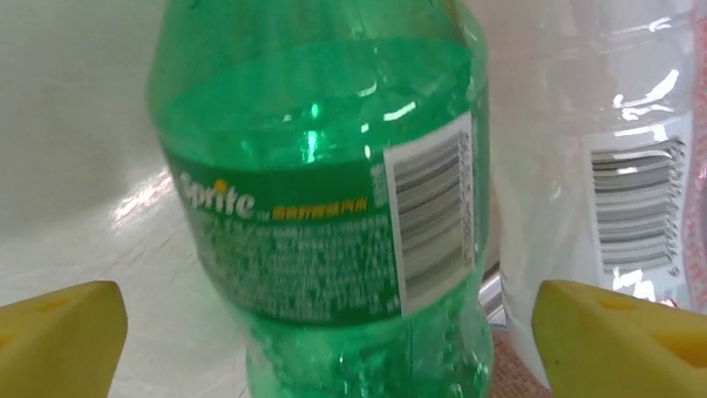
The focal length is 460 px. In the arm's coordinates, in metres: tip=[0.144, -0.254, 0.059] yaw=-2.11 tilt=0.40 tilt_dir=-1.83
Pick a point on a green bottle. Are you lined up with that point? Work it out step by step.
Green bottle: at (320, 107)
Where the gripper would land: (329, 306)
Gap right in the picture ≈ -0.007 m
Gap up in the picture ≈ 0.046 m
Picture right, in the arm's axes = (cos(yaw), sin(yaw)) = (cos(-2.11), sin(-2.11)) = (-0.513, -0.858)
Picture up, in the arm's axes = (-sin(yaw), cos(yaw)) = (0.858, -0.513)
Move = gap right × picture right + gap up × picture up = -0.007 × (-0.513, -0.858) + 0.046 × (0.858, -0.513) = (0.043, -0.018) m
Goal = tip + move = (0.144, -0.254) + (0.043, -0.018) = (0.187, -0.272) m
Length of the move = √(0.043² + (-0.018)²) = 0.047 m
Lined up (within 0.02 m)? 0.047 ≥ 0.02, so no
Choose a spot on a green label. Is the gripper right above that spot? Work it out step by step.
Green label: at (297, 244)
Where the gripper would land: (329, 306)
Gap right in the picture ≈ -0.011 m
Gap up in the picture ≈ 0.026 m
Picture right, in the arm's axes = (cos(yaw), sin(yaw)) = (cos(-2.11), sin(-2.11)) = (-0.513, -0.858)
Picture up, in the arm's axes = (-sin(yaw), cos(yaw)) = (0.858, -0.513)
Move = gap right × picture right + gap up × picture up = -0.011 × (-0.513, -0.858) + 0.026 × (0.858, -0.513) = (0.028, -0.004) m
Goal = tip + move = (0.144, -0.254) + (0.028, -0.004) = (0.172, -0.258) m
Length of the move = √(0.028² + (-0.004)²) = 0.028 m
Lined up (within 0.02 m)? 0.028 ≥ 0.02, so no
